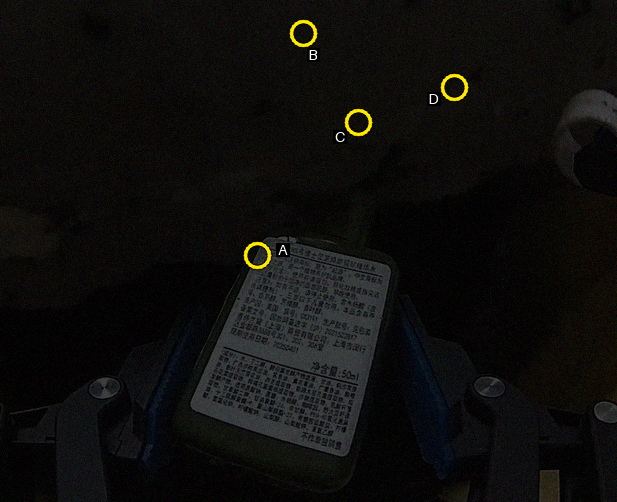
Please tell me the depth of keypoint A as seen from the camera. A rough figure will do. 11 centimetres
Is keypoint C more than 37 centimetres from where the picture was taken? no
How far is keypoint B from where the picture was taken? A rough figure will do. 12 centimetres
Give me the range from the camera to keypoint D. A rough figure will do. 17 centimetres
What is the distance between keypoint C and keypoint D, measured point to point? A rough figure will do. 5 centimetres
